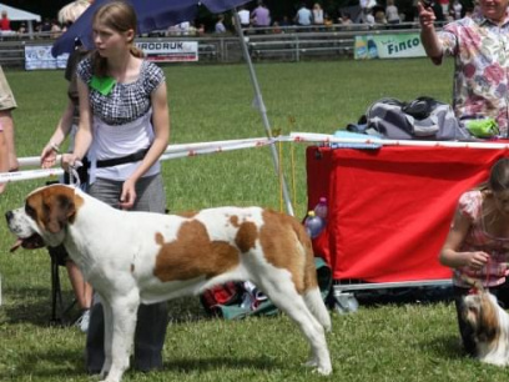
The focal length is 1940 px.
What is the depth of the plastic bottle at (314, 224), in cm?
1174.0
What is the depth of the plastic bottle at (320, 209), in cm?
1177.8
